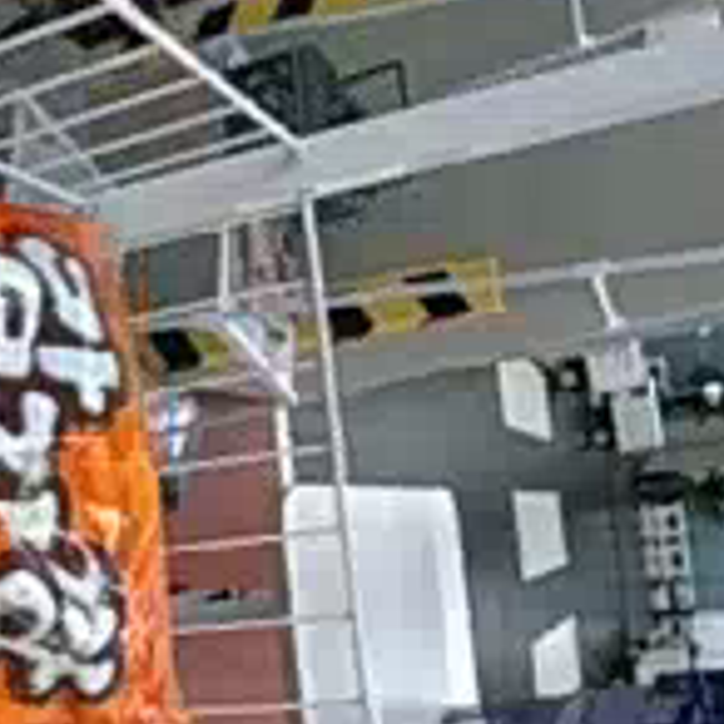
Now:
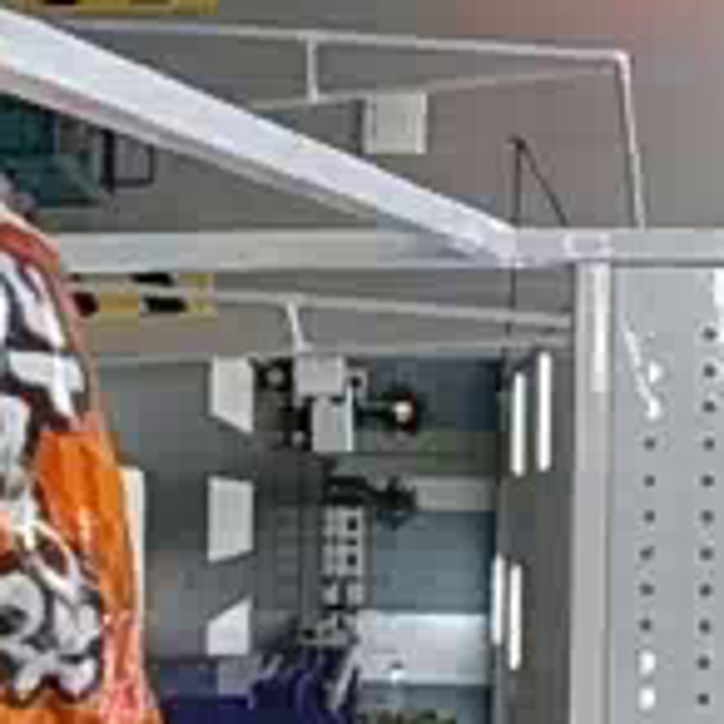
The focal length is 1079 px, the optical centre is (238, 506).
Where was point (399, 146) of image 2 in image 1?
hidden
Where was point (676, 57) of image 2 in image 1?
out of view
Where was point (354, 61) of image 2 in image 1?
out of view
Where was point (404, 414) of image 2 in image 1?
[715, 395]
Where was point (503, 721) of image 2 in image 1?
out of view
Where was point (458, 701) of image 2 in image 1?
out of view
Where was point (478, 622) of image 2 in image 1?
out of view
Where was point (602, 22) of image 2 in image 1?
out of view
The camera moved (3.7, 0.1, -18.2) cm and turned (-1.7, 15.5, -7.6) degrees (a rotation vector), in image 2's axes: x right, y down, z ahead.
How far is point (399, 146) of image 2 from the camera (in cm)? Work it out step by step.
In image 1: hidden, so can't triangulate
Depth ~ 209.5 cm
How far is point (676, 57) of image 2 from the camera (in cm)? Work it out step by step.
In image 1: out of view, so can't triangulate
Depth ~ 202.0 cm
